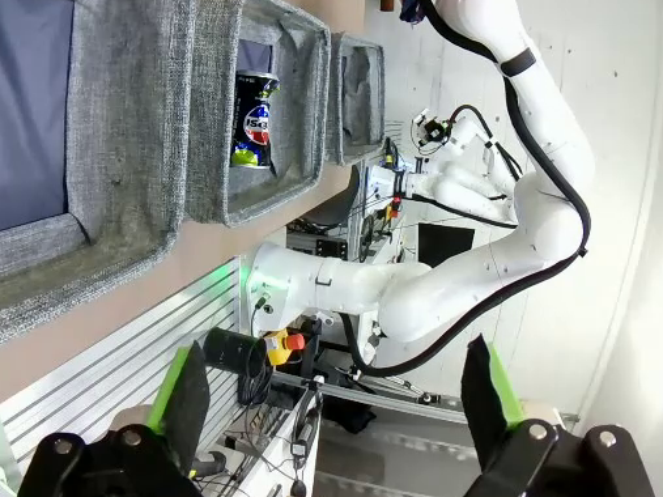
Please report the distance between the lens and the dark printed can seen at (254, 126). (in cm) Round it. Estimated at 51 cm.
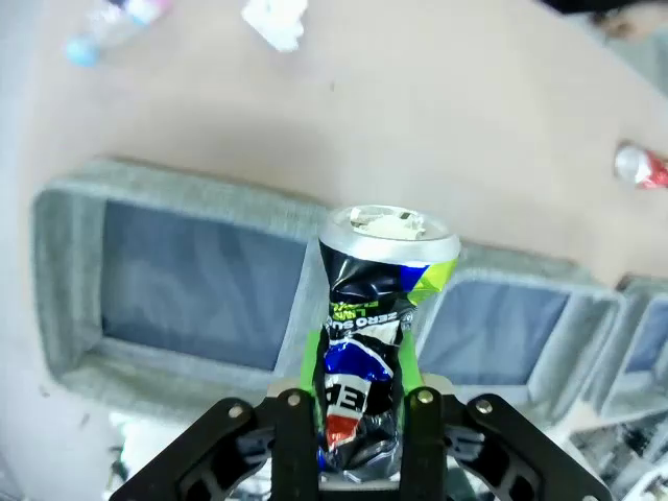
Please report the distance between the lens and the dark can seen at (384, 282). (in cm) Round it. Estimated at 12 cm.
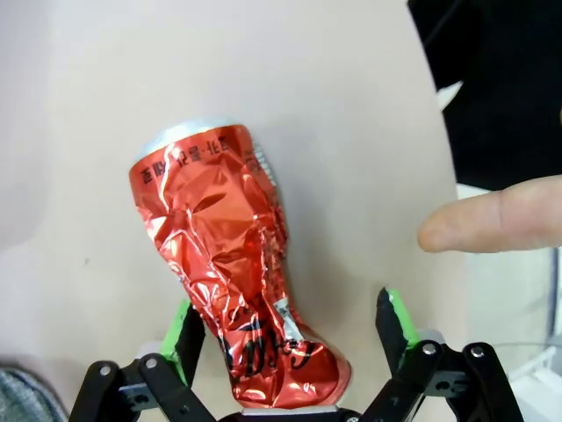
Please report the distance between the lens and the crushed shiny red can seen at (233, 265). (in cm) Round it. Estimated at 11 cm.
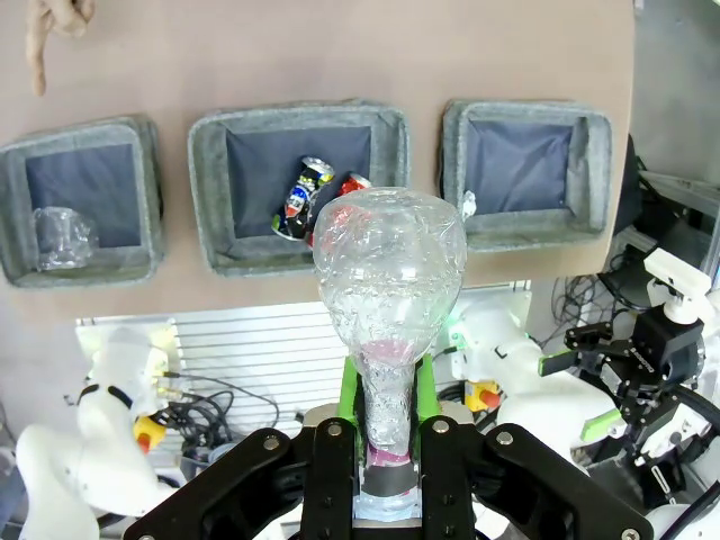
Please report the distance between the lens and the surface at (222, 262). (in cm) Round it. Estimated at 57 cm.
